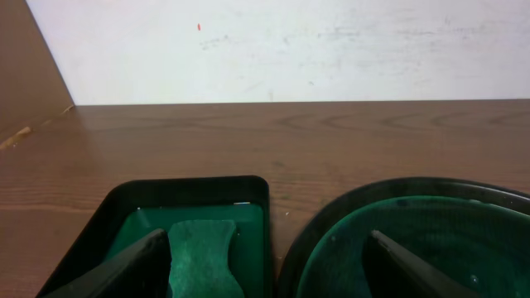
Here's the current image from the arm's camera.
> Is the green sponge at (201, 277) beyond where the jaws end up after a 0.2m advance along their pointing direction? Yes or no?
No
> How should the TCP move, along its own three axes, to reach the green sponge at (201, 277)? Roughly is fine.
2in left / 5in down / 3in forward
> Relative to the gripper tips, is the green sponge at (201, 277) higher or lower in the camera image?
Lower
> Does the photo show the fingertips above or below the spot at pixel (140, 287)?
Above
